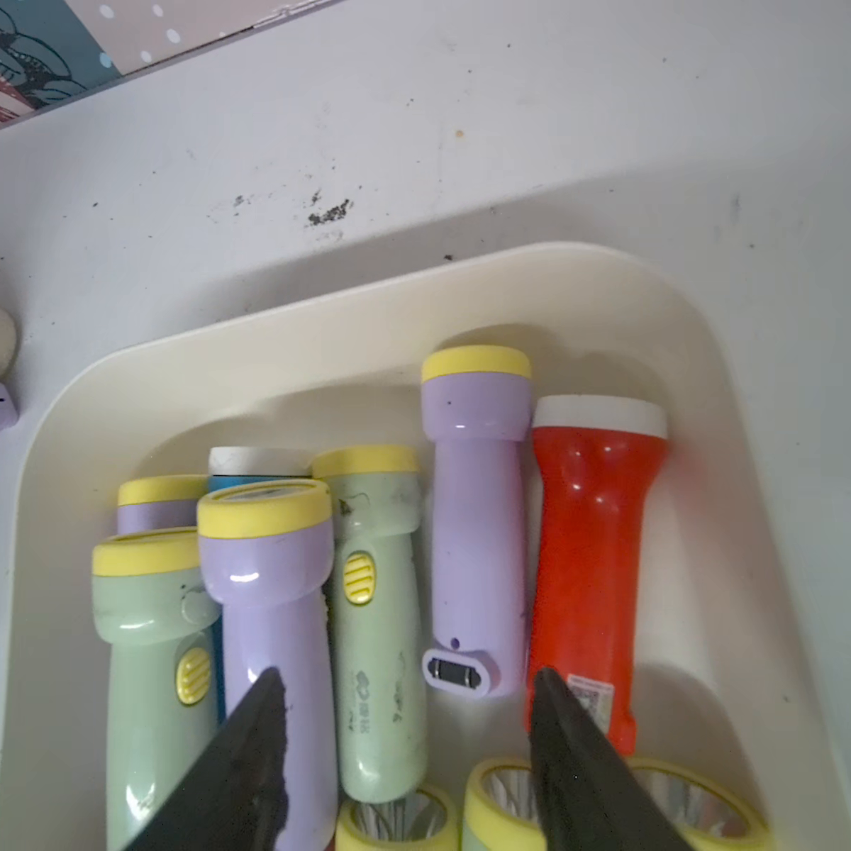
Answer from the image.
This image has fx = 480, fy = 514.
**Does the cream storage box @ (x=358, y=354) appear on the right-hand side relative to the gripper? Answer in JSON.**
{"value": false}

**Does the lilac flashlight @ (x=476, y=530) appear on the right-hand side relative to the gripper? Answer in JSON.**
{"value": true}

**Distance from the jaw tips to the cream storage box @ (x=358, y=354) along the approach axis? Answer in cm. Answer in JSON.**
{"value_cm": 13.4}

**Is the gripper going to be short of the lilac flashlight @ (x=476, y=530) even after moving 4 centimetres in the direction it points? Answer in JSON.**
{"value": true}

